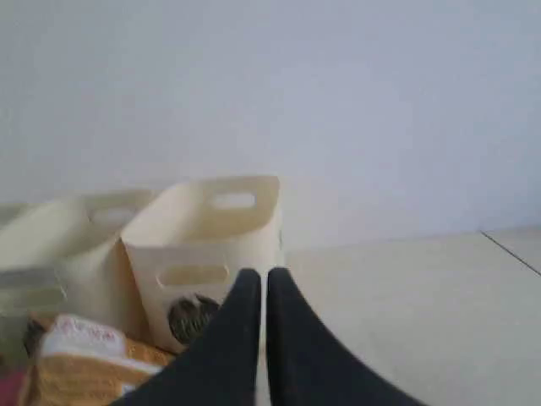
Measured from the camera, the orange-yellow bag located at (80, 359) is 363 millimeters away.
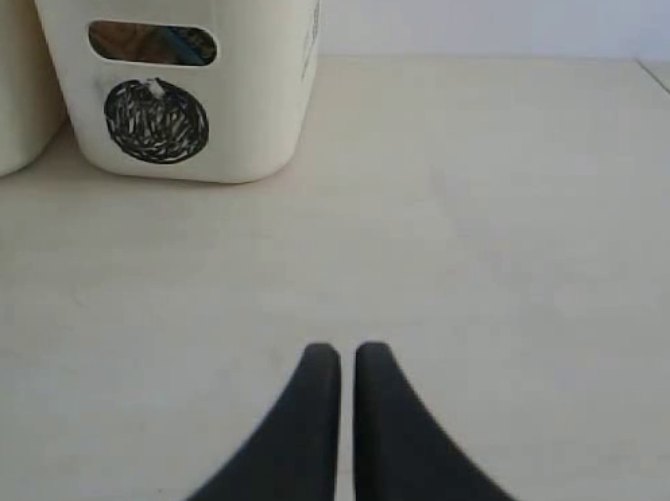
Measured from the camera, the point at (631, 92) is 624 millimeters away.
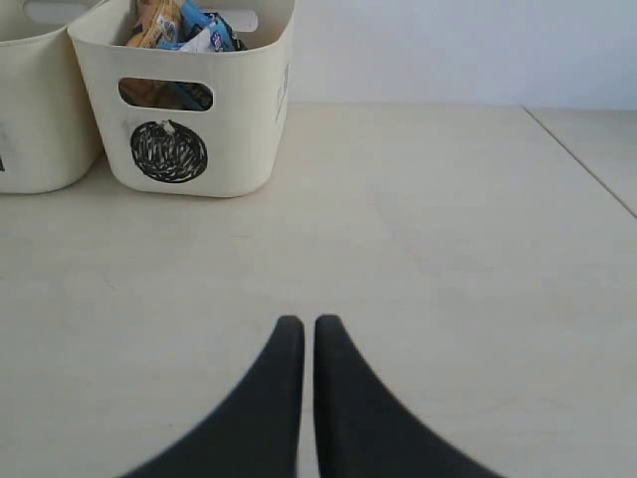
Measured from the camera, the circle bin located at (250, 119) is 426 millimeters away.
